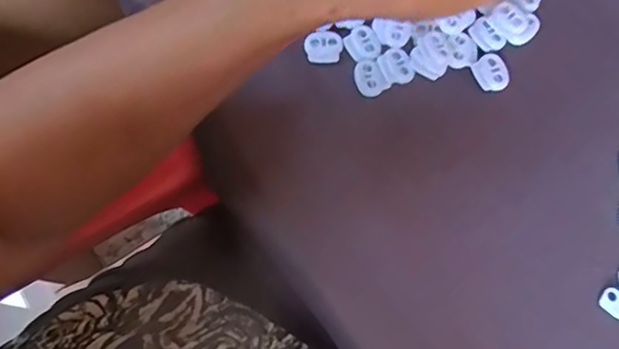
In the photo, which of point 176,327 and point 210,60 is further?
point 176,327

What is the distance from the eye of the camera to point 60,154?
25.1 cm

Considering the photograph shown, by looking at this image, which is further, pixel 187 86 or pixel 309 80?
pixel 309 80

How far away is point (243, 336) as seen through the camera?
0.999 feet

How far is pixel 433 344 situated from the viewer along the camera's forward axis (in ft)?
0.977

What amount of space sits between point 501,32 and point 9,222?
0.283 meters

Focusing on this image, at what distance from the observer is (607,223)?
0.975 feet

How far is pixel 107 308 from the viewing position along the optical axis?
313 mm

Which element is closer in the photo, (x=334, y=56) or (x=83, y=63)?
(x=83, y=63)

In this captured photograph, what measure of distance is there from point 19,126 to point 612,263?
0.300m

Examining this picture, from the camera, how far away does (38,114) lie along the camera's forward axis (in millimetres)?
247

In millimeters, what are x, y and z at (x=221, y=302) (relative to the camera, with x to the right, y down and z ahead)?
(-51, 74, 316)

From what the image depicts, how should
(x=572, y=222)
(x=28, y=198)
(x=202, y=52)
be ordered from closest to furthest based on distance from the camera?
(x=202, y=52)
(x=28, y=198)
(x=572, y=222)

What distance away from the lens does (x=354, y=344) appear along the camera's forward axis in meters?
0.302

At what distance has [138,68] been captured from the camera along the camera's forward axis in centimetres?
23.6

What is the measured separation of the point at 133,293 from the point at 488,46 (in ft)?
0.829

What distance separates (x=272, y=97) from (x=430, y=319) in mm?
153

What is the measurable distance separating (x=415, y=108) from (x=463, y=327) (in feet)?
0.408

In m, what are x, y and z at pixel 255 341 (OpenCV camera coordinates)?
(-0.030, 0.091, 0.300)

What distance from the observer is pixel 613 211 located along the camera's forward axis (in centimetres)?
29.9

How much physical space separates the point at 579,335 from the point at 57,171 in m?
0.269

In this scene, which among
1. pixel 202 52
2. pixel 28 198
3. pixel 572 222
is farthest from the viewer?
pixel 572 222

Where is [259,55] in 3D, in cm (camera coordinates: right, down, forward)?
(-2.2, -5.2, 24.4)
